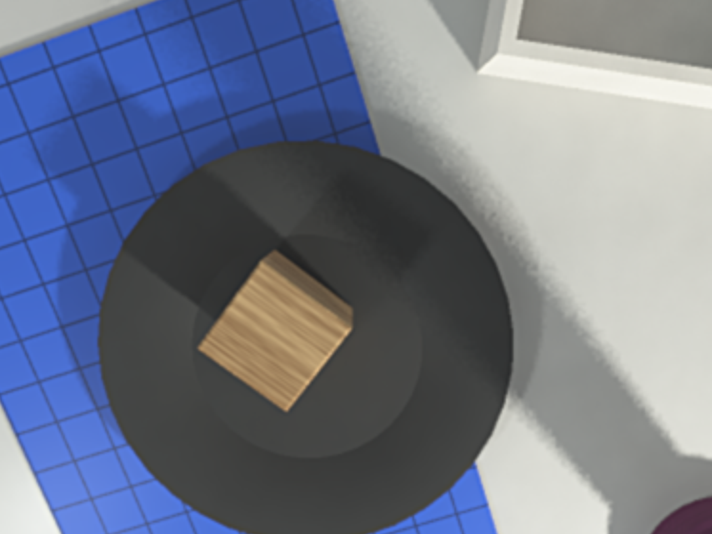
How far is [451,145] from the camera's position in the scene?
0.335m

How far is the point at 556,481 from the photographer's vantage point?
358 millimetres

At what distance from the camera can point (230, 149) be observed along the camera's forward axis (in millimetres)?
332

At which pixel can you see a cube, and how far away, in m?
(277, 330), 0.287 m

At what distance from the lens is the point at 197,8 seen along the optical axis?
0.324 m

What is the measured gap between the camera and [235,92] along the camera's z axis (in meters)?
0.329

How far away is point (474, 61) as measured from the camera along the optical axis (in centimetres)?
33.0

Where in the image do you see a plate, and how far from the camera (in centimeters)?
(367, 395), 34.4 centimeters

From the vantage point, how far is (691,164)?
1.106 feet
